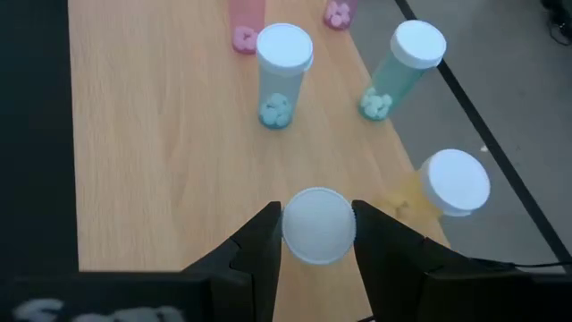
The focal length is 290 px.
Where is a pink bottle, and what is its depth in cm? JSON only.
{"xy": [334, 13], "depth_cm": 21.4}
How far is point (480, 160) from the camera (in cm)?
136.7
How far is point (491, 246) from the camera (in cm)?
119.7
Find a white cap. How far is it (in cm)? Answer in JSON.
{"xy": [318, 218], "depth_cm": 9.9}
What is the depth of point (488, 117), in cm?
147.9
